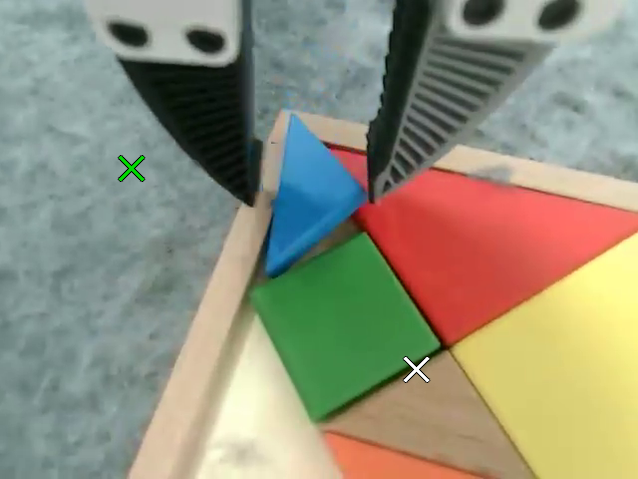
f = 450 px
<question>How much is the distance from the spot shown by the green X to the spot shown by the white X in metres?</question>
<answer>0.102</answer>
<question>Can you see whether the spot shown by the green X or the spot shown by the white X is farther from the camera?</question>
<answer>spot shown by the green X</answer>
